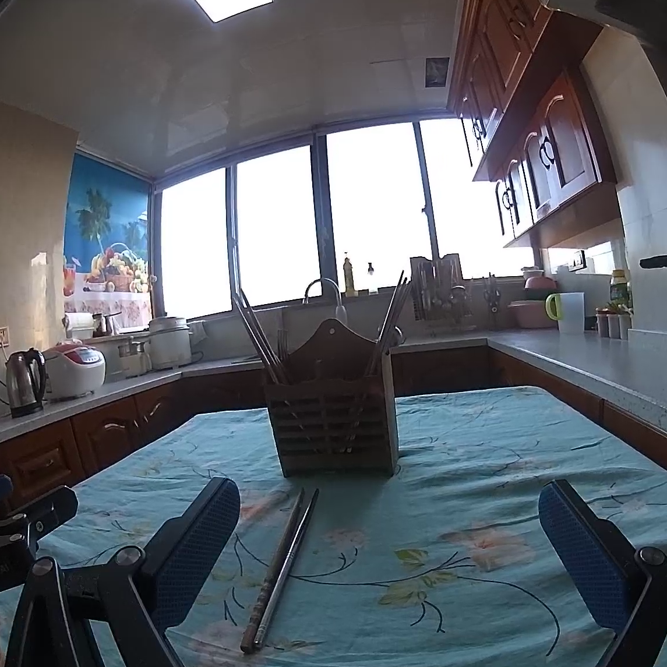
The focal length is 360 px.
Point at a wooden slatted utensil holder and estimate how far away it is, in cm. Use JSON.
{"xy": [336, 418], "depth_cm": 39.9}
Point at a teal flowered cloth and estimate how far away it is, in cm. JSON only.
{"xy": [430, 607], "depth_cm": 18.9}
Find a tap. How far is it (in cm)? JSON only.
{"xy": [339, 308], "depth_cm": 183.9}
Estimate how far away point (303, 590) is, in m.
0.21
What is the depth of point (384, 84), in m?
1.56
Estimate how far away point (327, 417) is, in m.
0.40
